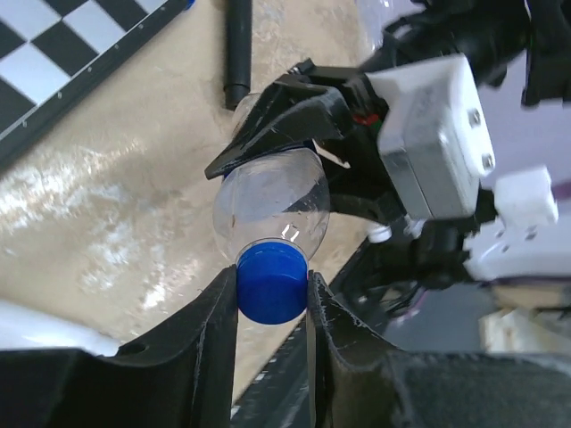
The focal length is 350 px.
1. Estimate how far from the lens the bottle at x=270, y=213 is.
A: 9.0 cm B: 16.8 cm
B
2. does the round blue plastic screw cap at x=272, y=267 fall within 3.8 cm of gripper tips
A: No B: Yes
B
